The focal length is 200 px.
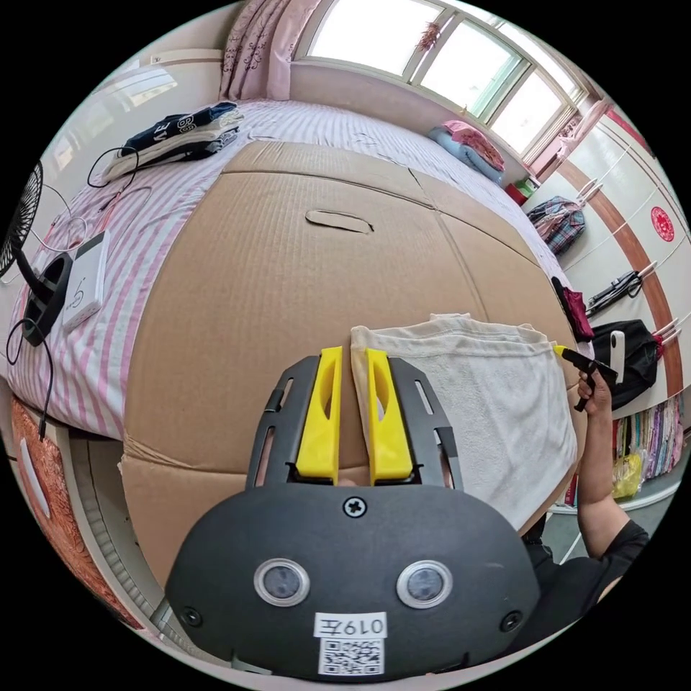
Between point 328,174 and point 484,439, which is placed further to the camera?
point 328,174

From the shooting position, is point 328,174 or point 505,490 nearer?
point 505,490

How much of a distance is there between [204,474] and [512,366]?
57.4 centimetres

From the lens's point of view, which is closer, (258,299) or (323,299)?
(258,299)

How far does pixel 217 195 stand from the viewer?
32.1cm

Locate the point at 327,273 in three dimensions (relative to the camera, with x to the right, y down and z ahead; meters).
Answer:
(-0.036, -0.123, 0.315)

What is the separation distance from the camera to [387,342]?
0.29m

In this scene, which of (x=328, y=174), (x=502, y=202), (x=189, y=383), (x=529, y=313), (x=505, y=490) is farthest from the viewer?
(x=502, y=202)

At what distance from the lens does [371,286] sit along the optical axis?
13.04 inches

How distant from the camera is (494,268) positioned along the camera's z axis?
20.26 inches

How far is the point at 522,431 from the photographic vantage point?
313 mm

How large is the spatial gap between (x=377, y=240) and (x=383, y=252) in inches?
1.35

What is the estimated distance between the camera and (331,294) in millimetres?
303

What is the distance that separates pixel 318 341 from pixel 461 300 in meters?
0.32

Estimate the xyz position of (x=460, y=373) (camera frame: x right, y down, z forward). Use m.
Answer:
(0.182, 0.039, 0.303)

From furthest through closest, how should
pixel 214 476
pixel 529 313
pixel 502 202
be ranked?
1. pixel 502 202
2. pixel 529 313
3. pixel 214 476

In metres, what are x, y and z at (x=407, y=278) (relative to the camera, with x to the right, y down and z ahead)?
(0.110, -0.135, 0.363)

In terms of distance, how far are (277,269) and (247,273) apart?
48 mm

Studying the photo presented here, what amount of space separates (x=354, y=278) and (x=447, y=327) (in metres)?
0.18

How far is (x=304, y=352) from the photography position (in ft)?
0.85

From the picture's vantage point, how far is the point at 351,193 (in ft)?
1.42

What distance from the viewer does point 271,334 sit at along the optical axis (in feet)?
0.84

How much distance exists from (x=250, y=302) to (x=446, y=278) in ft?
1.29
